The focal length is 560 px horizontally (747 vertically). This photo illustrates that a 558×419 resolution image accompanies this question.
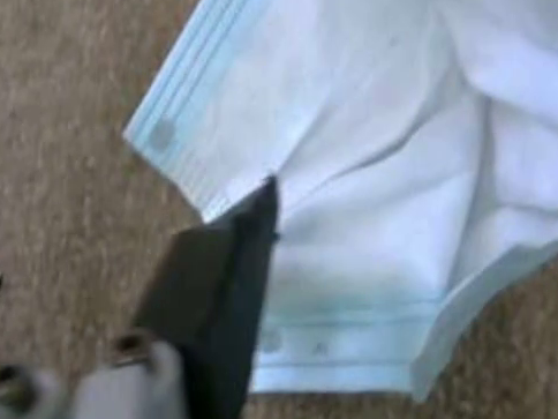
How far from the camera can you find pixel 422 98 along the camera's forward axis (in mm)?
144

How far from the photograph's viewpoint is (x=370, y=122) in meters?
0.149

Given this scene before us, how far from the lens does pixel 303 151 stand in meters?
0.154

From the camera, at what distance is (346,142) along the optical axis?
151 mm
